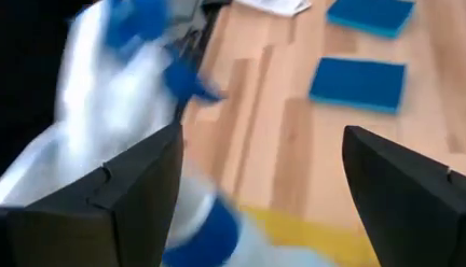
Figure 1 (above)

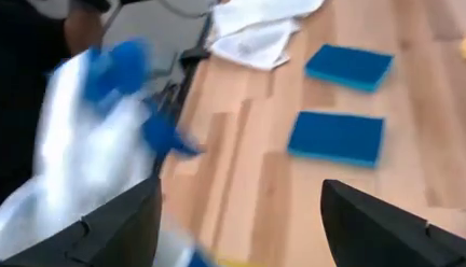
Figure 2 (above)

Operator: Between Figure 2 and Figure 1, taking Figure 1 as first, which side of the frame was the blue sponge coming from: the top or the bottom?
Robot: the top
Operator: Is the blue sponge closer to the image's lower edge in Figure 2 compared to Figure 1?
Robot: yes
